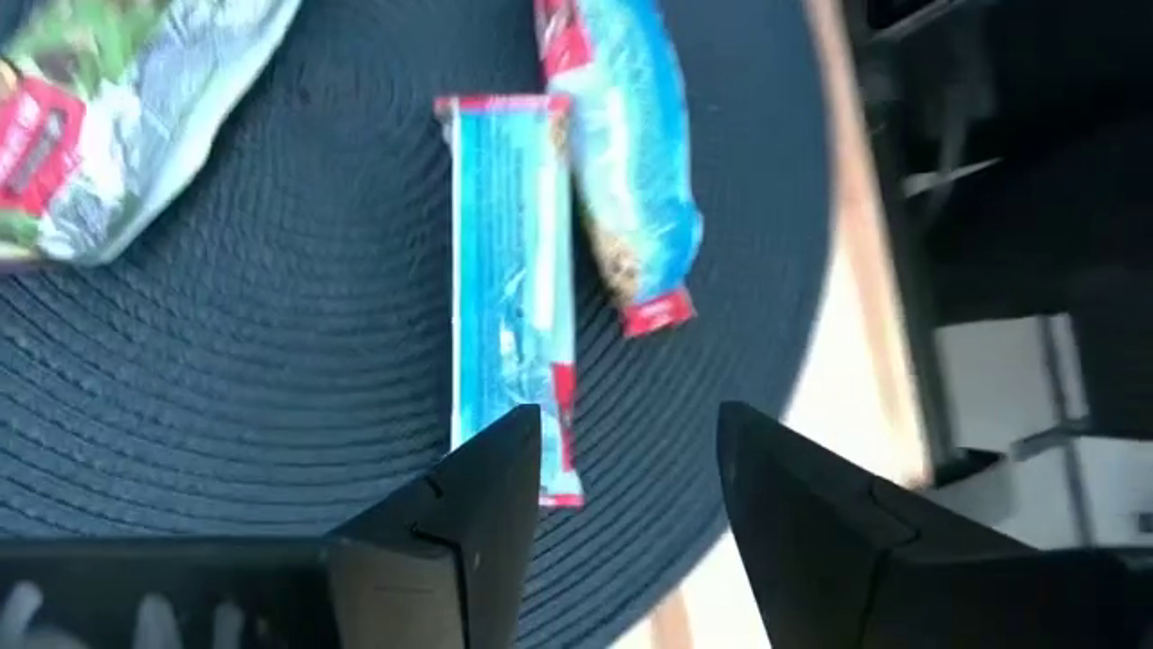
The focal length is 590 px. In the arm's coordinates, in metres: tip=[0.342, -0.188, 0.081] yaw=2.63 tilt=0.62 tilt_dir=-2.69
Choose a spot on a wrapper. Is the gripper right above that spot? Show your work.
Wrapper: pixel (514, 339)
Going straight down, the gripper lands at: (514, 426)
Gap right in the picture ≈ -0.007 m
Gap up in the picture ≈ 0.025 m
Picture right, in the arm's axes = (cos(yaw), sin(yaw)) = (cos(2.63), sin(2.63)) = (-0.872, 0.490)
Picture up, in the arm's axes = (-sin(yaw), cos(yaw)) = (-0.490, -0.872)
Move = gap right × picture right + gap up × picture up = -0.007 × (-0.872, 0.490) + 0.025 × (-0.490, -0.872) = (-0.006, -0.025) m
New position = tip + move = (0.342, -0.188) + (-0.006, -0.025) = (0.336, -0.213) m
Length of the move = √((-0.006)² + (-0.025)²) = 0.026 m
Lined up (within 0.02 m)? 0.026 ≥ 0.02, so no
